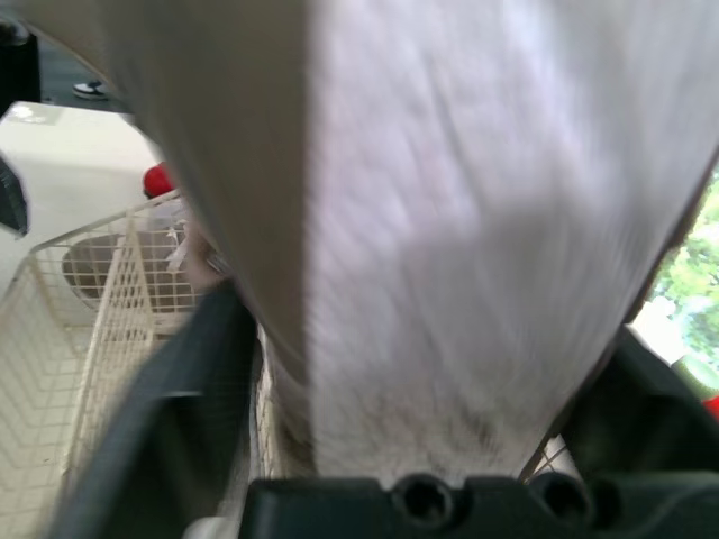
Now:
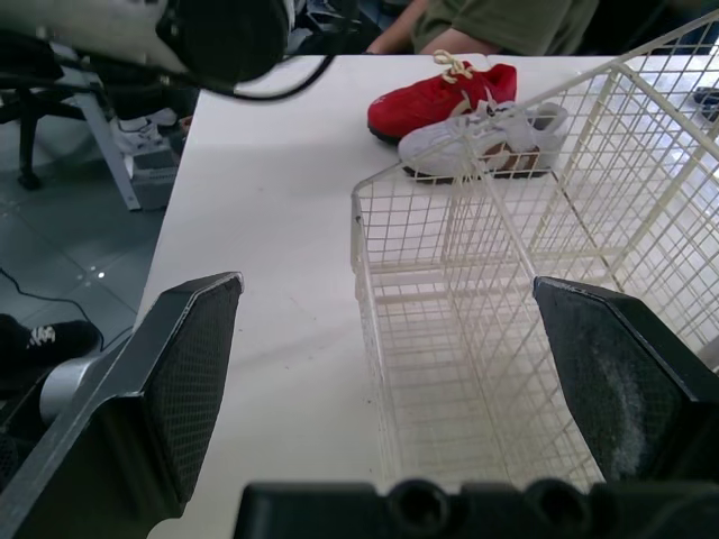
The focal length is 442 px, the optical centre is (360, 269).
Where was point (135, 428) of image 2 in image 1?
on the gripper
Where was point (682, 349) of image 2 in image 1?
on the gripper
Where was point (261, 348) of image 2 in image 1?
out of view
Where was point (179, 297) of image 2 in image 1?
on the gripper
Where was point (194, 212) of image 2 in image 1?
out of view
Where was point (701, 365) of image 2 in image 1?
on the gripper
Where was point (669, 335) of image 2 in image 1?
on the gripper
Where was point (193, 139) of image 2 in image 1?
out of view
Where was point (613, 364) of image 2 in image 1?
on the gripper
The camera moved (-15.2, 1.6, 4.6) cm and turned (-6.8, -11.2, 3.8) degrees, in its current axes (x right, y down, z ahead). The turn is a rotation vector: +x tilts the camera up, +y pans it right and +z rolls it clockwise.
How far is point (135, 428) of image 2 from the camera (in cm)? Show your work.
Match in image 1: it moves with the camera, so can't triangulate
Depth by eye ≈ 5.9 cm
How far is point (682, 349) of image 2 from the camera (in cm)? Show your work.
Match in image 1: it moves with the camera, so can't triangulate
Depth by eye ≈ 6.6 cm
